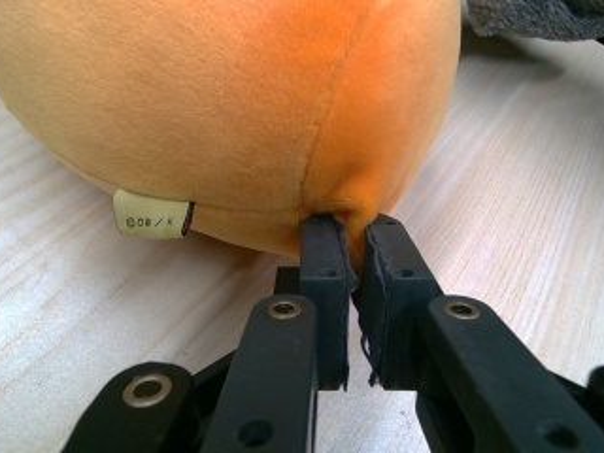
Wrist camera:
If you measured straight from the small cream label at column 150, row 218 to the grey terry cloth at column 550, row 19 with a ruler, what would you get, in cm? Close to 24.1 centimeters.
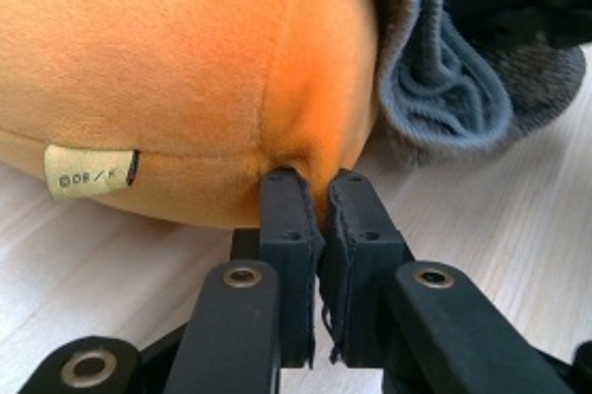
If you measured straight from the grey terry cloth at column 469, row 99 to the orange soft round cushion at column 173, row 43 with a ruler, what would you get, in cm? Close to 8.8 centimeters.
